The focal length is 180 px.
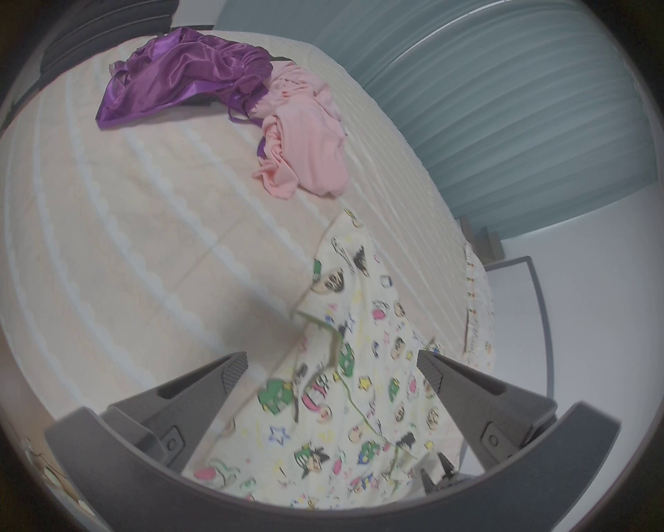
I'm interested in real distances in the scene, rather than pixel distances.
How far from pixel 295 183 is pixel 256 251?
114 millimetres

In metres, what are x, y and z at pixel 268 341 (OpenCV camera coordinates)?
(-0.071, 0.086, 0.189)

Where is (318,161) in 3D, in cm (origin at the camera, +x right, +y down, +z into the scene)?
(-1.7, -15.5, 24.2)

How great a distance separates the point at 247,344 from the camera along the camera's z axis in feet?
0.571

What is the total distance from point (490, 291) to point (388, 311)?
3.690ft

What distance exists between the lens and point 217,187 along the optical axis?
0.190m

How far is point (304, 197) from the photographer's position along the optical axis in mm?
274

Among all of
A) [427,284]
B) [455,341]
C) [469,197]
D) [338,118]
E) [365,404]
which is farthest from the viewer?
[469,197]

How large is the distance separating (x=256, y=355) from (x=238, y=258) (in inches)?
4.34

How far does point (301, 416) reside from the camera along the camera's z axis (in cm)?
16.9

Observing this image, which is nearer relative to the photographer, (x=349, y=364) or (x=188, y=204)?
(x=188, y=204)

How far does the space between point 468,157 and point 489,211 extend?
519mm

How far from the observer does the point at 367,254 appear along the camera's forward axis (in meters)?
0.300

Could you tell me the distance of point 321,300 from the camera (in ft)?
0.675

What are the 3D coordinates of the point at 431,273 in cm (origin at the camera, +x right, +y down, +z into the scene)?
(32.0, 2.3, 51.8)

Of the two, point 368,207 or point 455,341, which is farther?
point 455,341

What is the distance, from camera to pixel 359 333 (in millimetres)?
257

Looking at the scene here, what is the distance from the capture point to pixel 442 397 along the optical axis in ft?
0.209

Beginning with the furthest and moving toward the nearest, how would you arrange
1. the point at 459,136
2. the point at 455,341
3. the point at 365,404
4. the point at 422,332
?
the point at 459,136 → the point at 455,341 → the point at 422,332 → the point at 365,404

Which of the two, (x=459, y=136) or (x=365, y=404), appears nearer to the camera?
(x=365, y=404)

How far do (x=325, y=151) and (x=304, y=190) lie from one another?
0.070 m

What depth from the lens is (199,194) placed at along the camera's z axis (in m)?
0.175

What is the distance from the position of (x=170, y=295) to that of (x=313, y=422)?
0.214 metres
